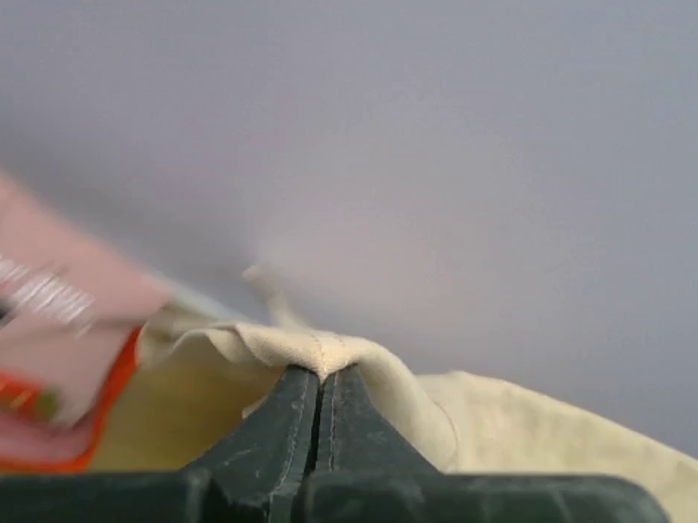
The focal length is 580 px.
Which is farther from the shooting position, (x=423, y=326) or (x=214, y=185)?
(x=423, y=326)

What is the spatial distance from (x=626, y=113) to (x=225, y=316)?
1.699ft

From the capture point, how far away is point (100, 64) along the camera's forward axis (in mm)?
560

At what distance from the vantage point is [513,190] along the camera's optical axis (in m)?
0.599

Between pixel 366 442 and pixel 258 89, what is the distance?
0.515 m

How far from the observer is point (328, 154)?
0.598 m

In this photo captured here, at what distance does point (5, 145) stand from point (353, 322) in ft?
1.481

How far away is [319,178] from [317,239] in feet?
0.279

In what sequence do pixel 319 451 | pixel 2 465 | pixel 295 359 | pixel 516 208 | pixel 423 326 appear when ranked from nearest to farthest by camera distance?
pixel 319 451, pixel 295 359, pixel 2 465, pixel 516 208, pixel 423 326

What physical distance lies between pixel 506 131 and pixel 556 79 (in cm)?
6.3

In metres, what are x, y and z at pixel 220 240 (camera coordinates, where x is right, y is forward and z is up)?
(-0.154, 0.695, 0.024)

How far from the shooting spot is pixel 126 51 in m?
0.548

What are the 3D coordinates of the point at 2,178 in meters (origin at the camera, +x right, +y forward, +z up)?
(-0.342, 0.575, 0.081)

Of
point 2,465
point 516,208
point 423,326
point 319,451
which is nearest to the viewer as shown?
point 319,451

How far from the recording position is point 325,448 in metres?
0.085

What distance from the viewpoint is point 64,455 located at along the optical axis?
0.507 metres

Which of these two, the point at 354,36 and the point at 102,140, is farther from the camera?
the point at 102,140

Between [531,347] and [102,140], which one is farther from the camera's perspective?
[531,347]

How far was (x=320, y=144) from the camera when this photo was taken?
590 millimetres

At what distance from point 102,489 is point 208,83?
1.871 feet

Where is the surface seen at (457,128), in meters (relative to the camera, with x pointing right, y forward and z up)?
(0.103, 0.561, 0.126)

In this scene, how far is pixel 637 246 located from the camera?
0.627 metres

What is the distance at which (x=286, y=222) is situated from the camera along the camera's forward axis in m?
0.664
